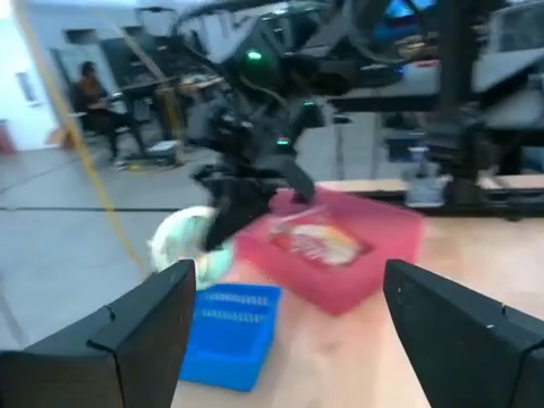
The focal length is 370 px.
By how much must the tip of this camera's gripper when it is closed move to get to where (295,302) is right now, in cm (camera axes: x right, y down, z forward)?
(2.5, 10.8, 37.1)

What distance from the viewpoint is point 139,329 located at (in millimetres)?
66

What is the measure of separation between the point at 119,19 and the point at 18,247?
362.5 cm

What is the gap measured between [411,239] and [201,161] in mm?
3899

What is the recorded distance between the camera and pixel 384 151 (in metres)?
3.512

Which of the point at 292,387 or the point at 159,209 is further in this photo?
the point at 159,209

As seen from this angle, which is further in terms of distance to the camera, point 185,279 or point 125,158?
point 125,158

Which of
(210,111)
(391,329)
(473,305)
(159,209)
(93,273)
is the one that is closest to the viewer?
(473,305)

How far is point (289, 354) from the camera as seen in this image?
0.400 meters

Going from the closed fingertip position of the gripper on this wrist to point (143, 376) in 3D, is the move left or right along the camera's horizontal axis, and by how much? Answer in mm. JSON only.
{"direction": "left", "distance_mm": 30}

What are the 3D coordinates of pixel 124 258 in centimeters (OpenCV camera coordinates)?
(-98.6, 36.6, 238.9)

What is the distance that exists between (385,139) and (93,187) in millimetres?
3139

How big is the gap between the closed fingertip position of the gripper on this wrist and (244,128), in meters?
0.278

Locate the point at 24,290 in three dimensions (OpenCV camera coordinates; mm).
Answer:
(-1556, 544, 2207)

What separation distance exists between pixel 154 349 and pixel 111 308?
0.012 meters

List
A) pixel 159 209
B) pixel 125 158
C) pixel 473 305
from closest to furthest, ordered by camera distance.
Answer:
pixel 473 305 → pixel 159 209 → pixel 125 158

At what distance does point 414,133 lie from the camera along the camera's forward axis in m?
3.289

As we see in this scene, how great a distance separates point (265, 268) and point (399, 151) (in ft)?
9.951

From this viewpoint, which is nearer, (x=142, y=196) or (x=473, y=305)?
(x=473, y=305)

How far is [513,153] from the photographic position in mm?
830

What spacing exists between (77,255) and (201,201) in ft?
3.408

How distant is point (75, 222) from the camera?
3114 millimetres

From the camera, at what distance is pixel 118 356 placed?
59mm

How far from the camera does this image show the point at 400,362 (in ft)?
1.217

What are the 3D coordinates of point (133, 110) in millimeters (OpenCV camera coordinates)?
(-1687, -1133, 4371)

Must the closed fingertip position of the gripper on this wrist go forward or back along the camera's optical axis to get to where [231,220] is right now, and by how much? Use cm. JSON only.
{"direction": "forward", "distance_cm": 26.0}

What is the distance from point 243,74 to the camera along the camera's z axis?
365 mm
